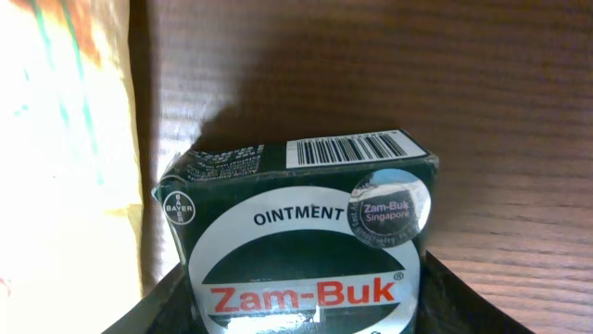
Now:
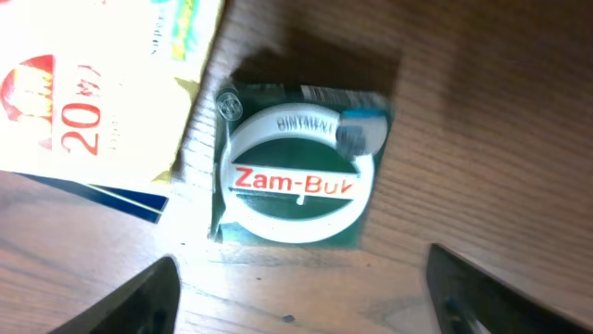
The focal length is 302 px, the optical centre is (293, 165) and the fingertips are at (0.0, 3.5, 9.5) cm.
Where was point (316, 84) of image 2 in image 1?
[310, 134]
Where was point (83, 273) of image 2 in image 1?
out of view
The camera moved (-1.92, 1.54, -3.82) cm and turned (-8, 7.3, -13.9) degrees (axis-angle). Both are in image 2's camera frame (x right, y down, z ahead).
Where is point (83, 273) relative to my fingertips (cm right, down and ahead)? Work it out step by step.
Match in image 1: out of view, so can't triangulate
Estimated depth ≈ 18.2 cm
Right of the camera ≈ -12.8 cm
Down from the camera ≈ 6.6 cm
Offset = (right, down, depth) − fingertips = (-12.8, 6.6, 18.2) − (0.0, 3.5, 9.5) = (-12.8, 3.1, 8.7) cm
If I closed now, would that point be between the fingertips? no
